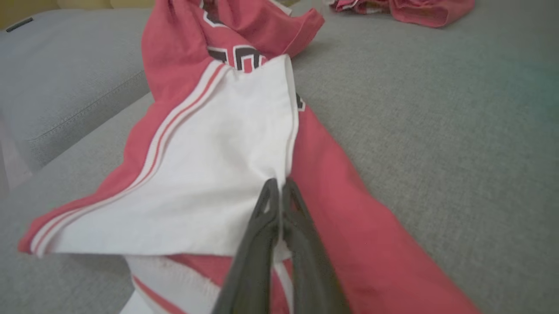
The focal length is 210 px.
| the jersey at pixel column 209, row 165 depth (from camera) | 12cm. |
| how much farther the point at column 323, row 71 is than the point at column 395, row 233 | 12cm. |
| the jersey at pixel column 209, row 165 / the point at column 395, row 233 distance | 10cm. |
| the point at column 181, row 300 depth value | 9cm. |
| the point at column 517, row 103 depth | 16cm. |
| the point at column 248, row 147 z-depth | 13cm. |
